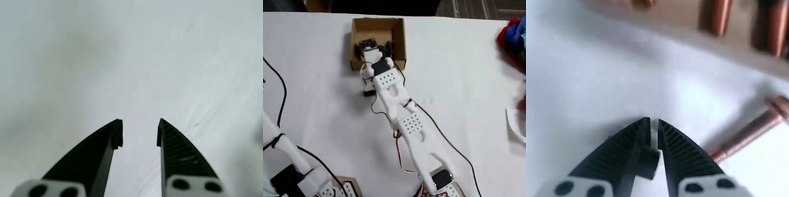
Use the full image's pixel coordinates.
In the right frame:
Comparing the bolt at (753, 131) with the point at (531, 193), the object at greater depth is the point at (531, 193).
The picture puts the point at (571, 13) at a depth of 11 centimeters.
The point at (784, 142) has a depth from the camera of 11 centimeters.
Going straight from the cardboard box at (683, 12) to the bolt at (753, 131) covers 8 centimeters.
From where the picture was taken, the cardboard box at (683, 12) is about 11 centimeters away.
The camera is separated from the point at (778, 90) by 11 centimeters.
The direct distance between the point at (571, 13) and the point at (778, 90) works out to 13 centimeters.
